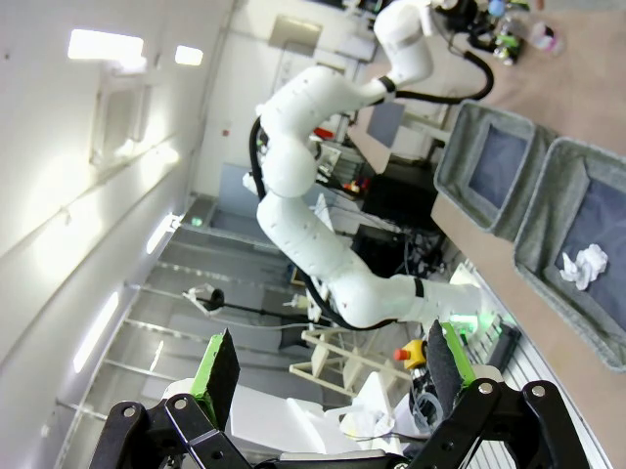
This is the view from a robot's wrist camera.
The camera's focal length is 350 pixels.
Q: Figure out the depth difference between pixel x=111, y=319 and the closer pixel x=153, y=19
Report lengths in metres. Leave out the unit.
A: 0.62
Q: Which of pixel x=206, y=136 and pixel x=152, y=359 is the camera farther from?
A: pixel x=206, y=136
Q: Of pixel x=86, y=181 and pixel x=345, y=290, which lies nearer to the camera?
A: pixel x=345, y=290
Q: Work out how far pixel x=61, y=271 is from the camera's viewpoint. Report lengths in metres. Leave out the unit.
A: 2.10
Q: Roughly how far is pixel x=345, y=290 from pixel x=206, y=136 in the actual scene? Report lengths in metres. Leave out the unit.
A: 5.91
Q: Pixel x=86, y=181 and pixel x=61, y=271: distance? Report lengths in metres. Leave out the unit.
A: 0.69
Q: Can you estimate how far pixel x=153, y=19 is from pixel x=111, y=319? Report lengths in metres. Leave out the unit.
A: 2.95
